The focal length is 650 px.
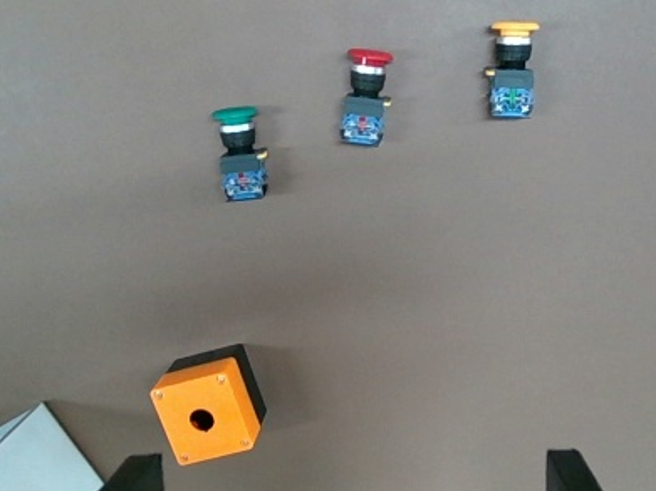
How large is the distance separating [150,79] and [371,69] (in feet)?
0.640

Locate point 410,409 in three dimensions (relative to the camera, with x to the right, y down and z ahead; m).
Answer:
(0.082, 0.161, 0.638)

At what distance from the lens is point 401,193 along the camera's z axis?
1.895 feet

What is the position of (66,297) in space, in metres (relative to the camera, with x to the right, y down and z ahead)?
(-0.245, 0.049, 0.643)

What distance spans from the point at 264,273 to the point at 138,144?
0.526ft

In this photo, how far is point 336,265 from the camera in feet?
1.982

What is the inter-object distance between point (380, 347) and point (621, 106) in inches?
12.23

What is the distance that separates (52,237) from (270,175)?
0.700ft

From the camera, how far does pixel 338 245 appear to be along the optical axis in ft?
1.964

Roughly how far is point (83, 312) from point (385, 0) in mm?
402

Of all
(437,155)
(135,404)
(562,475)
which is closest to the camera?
(562,475)

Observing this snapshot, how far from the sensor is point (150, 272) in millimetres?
627

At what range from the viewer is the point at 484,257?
58.6cm

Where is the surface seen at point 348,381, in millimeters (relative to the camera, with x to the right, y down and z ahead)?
(21, 132, 636)

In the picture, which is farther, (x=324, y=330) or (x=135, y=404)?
(x=135, y=404)

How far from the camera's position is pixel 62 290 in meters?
0.641

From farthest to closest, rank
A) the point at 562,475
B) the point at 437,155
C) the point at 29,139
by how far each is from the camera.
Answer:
the point at 29,139
the point at 437,155
the point at 562,475

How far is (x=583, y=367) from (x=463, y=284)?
14.5 cm

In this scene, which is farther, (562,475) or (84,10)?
(84,10)

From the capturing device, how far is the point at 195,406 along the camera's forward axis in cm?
58.8

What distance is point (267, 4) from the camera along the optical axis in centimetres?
54.5

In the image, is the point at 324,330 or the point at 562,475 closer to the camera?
the point at 562,475

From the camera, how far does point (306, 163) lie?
0.580 m
